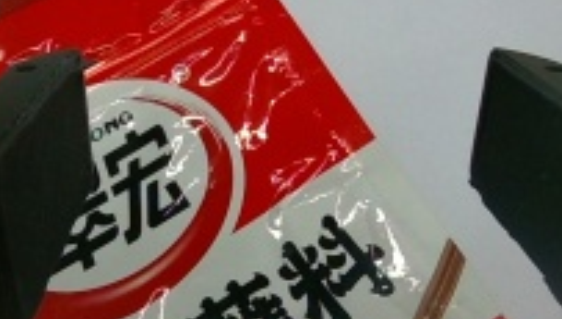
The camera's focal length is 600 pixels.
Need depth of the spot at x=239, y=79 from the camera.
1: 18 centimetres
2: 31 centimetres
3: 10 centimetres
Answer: 1: 18 centimetres
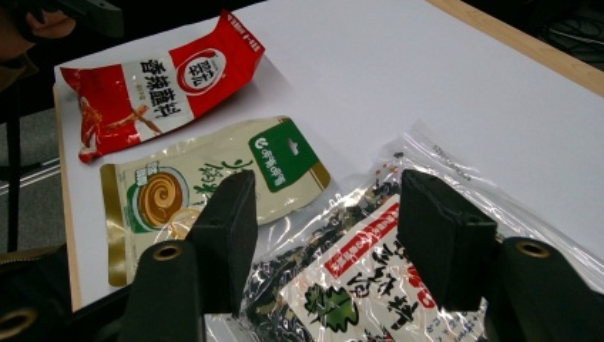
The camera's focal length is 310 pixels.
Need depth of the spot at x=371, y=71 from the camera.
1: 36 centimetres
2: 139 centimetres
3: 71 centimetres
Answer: 1: 36 centimetres
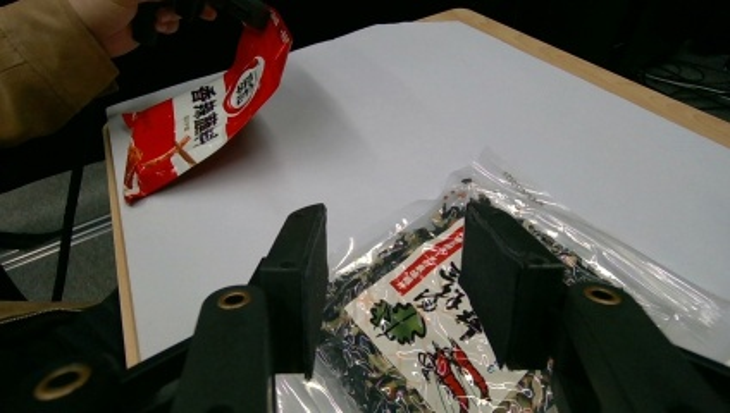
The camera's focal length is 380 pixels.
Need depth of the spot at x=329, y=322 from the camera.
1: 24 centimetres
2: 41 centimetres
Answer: 1: 24 centimetres
